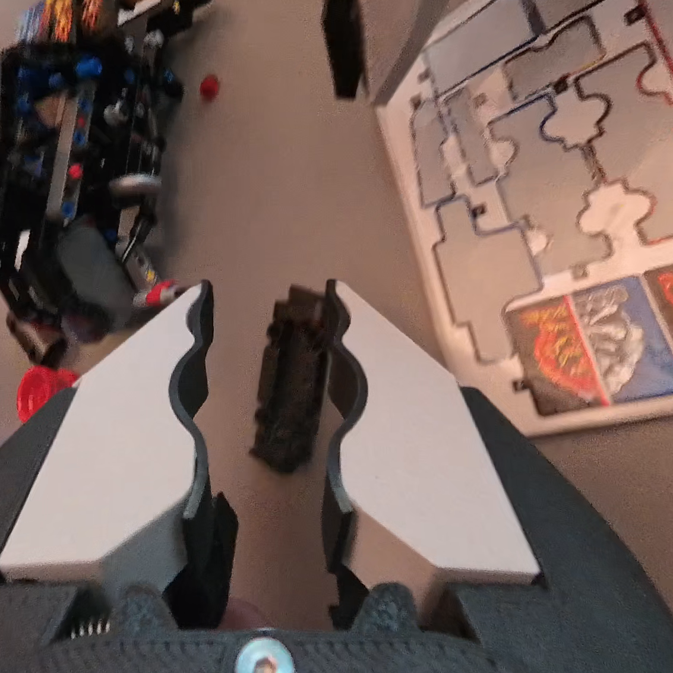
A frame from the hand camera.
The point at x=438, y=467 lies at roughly 3.1 in from the camera.
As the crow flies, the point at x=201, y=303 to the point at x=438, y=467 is 2.7 in.
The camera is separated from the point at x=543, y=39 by 6.3 in.
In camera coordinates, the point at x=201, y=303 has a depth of 4.6 in.
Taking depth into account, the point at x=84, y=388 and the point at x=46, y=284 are 4.3 in apart.
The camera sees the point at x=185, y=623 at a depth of 6.3 in.
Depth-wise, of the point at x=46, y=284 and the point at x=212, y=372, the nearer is the point at x=46, y=284.
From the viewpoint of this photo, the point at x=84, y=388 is 3.4 in away.
